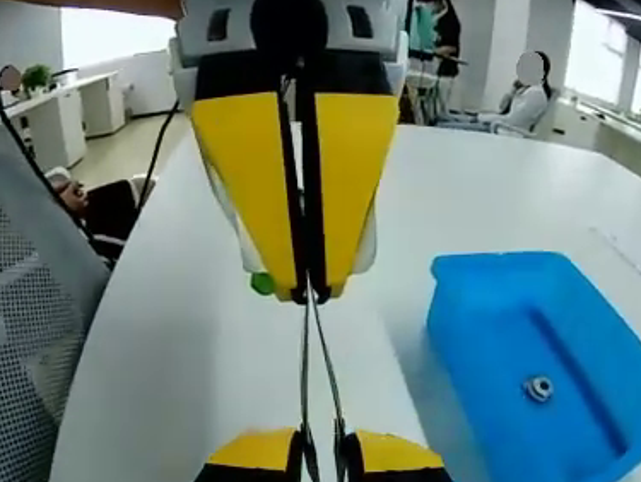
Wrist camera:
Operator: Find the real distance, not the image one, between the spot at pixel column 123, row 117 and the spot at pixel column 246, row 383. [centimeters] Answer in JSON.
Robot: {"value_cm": 450.1}
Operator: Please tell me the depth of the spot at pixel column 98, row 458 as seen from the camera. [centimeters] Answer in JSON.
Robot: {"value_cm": 14.0}
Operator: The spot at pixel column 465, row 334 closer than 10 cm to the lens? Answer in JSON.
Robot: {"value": false}
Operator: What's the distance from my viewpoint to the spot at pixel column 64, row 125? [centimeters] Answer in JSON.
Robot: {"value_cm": 245.7}
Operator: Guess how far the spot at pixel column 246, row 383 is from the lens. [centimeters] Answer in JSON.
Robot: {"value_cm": 19.7}
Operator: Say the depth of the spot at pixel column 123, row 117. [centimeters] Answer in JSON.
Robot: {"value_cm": 370.6}
